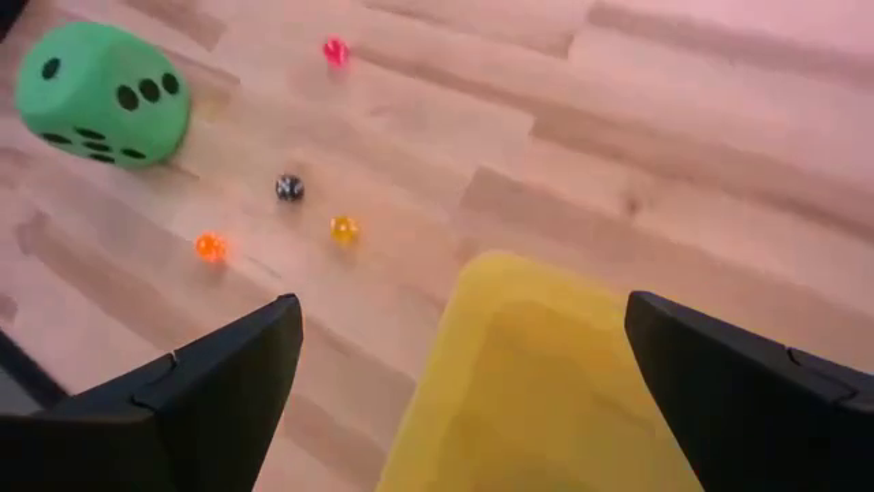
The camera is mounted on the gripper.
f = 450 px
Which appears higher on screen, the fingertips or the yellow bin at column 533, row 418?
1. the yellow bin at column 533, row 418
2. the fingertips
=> 2.
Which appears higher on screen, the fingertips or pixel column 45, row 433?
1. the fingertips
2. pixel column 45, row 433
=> 1.
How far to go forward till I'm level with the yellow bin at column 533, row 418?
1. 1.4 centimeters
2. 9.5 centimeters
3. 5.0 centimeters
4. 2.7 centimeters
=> 2.
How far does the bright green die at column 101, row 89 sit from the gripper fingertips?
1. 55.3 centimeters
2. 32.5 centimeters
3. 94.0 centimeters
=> 2.
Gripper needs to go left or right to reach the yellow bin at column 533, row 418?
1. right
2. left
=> 1.
